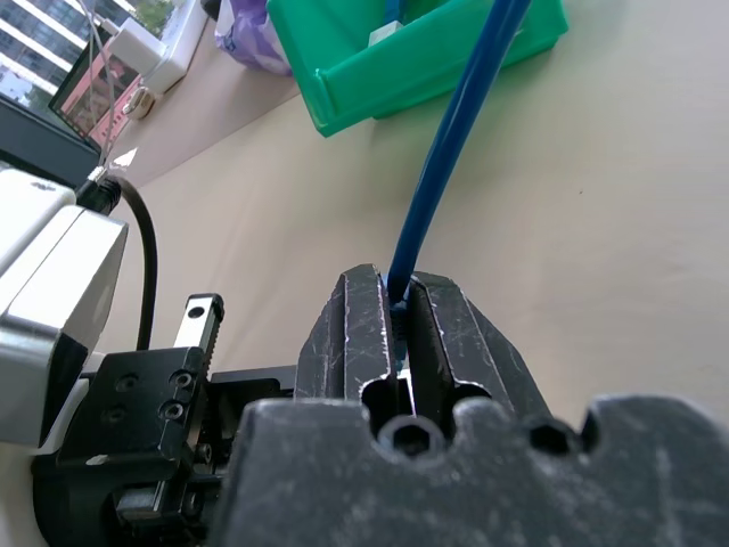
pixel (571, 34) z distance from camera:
18.5 centimetres.
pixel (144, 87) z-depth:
57.5 centimetres.
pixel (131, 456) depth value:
10.0 centimetres.
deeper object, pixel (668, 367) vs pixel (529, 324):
Pixel (529, 324).
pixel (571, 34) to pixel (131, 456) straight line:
21.6 centimetres.
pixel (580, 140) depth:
16.2 centimetres.
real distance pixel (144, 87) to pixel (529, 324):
59.9 centimetres.
